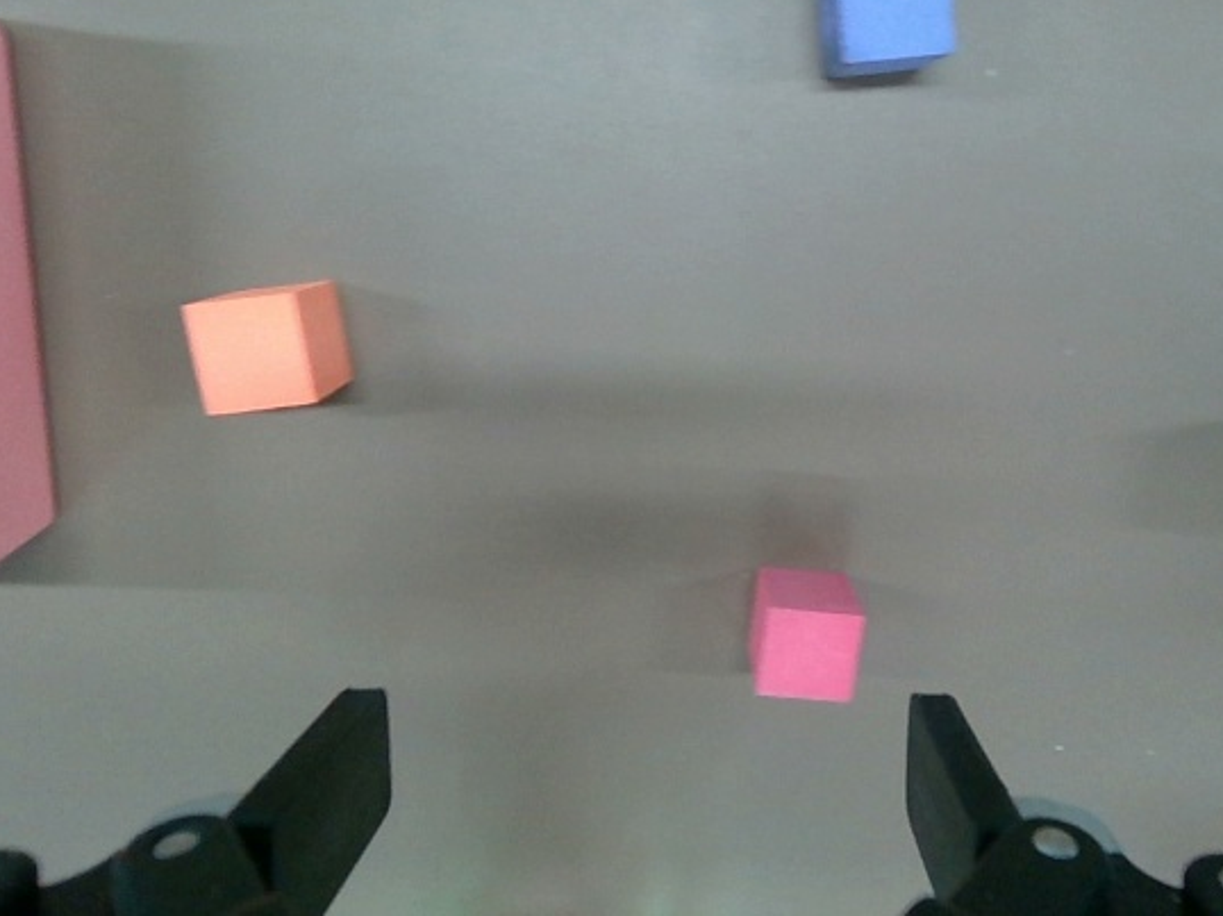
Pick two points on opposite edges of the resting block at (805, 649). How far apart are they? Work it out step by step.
Physical size ≈ 7.7 cm
Edges: (802, 696), (812, 572)
Size in the image = √((812 − 802)² + (696 − 572)²) = 124 px
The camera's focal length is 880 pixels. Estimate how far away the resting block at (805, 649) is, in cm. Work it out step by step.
Depth = focal length × physical size ÷ size in the image = 880 × 7.7 ÷ 124 = 54.6 cm
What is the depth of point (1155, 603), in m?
0.600
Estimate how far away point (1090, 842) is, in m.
0.106
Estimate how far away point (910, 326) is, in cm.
54.9
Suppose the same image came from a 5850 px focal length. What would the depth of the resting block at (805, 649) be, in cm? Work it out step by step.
Depth = focal length × physical size ÷ size in the image = 5850 × 7.7 ÷ 124 = 363.3 cm
